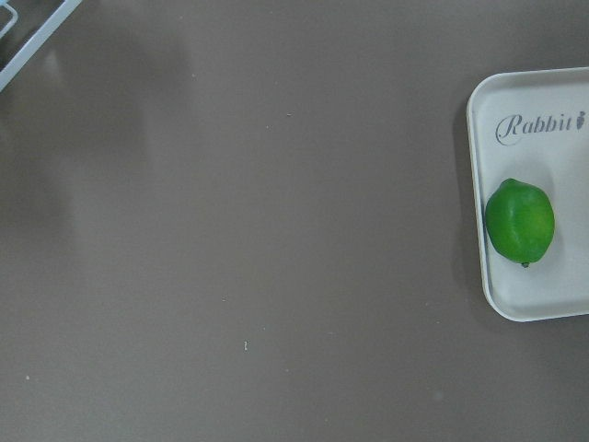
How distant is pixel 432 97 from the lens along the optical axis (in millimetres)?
387

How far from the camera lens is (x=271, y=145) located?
0.38 m

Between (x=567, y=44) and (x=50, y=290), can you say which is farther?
(x=567, y=44)

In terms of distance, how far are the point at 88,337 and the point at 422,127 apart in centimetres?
34.7

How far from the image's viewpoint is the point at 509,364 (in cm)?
39.0

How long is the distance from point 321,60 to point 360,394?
0.984 feet

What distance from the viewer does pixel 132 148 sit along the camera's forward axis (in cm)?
37.2

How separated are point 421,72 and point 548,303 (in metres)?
0.24

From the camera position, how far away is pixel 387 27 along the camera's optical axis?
1.264ft

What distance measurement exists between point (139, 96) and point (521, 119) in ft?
1.12

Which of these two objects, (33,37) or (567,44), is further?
(567,44)

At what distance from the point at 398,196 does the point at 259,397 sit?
0.708 ft

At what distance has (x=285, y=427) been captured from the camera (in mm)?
378

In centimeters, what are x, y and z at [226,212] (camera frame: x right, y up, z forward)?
(-6.0, 1.0, 37.6)

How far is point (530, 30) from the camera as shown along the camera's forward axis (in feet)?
1.29

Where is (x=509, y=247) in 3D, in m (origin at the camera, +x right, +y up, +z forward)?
(0.176, -0.019, 0.350)

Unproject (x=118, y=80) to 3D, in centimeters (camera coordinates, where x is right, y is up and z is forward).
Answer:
(-15.3, 12.4, 37.1)

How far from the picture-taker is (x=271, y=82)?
0.38m

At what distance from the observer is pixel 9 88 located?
1.201 feet

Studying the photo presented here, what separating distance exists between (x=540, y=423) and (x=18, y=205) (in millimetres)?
504
